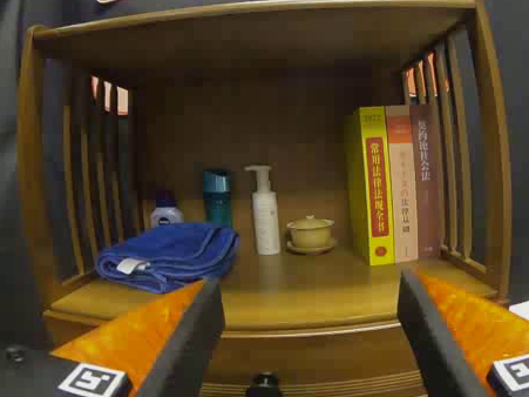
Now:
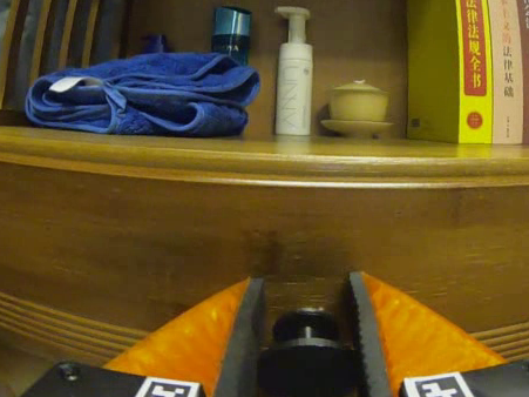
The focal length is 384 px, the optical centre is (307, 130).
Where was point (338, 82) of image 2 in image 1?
[295, 217]
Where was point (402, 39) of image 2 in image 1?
[342, 172]
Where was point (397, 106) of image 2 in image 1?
[340, 224]
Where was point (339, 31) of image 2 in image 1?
[294, 170]
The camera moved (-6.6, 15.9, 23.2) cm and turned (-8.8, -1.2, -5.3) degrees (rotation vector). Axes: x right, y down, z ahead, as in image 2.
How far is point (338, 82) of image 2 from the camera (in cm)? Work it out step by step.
Same point in image 1: (295, 217)
Lens distortion: too large to triangulate
Depth ≈ 59.9 cm
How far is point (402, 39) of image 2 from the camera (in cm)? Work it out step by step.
Same point in image 1: (342, 172)
Lens distortion: too large to triangulate
Depth ≈ 59.1 cm
